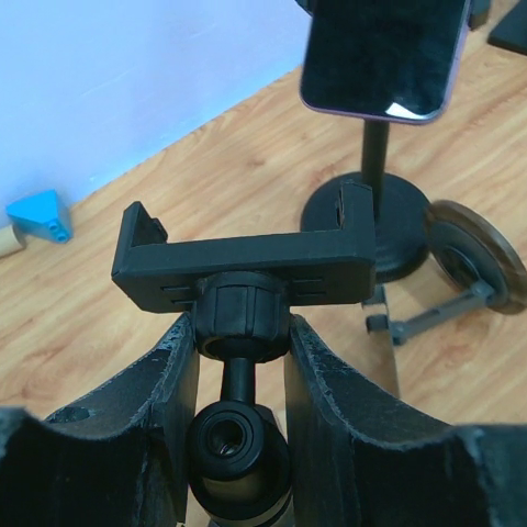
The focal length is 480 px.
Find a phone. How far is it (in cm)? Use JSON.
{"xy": [384, 49], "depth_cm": 21.6}
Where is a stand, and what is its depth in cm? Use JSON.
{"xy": [400, 202], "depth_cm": 39.5}
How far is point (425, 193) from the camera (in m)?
0.419
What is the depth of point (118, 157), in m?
0.489
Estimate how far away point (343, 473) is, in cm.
6.3
